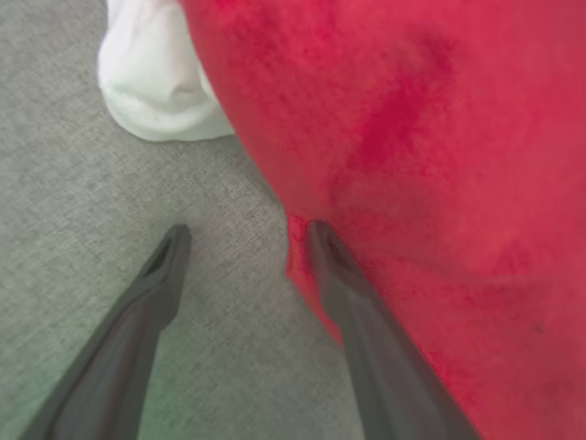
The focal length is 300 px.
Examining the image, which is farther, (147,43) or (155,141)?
(155,141)

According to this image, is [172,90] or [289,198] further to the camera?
[289,198]

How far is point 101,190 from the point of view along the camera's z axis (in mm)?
88

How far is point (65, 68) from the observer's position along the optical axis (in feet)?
0.293

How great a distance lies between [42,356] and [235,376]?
0.057 metres

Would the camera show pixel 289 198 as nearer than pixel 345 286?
No

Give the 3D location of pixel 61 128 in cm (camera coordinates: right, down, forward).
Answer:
(-7.4, -2.9, 8.7)

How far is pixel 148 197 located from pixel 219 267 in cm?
3.2

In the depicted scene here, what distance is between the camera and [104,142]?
3.54 inches

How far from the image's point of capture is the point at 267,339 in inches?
3.94

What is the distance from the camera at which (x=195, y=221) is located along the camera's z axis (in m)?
0.096

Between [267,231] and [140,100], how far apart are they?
0.184 feet

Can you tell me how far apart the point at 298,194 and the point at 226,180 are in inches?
0.98

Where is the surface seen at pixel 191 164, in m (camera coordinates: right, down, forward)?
(-0.034, -0.019, 0.097)

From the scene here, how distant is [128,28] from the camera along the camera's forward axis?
0.238 ft

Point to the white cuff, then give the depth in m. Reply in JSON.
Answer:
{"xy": [156, 91], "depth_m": 0.076}

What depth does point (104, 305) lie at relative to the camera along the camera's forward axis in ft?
0.278

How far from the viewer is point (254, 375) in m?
0.098
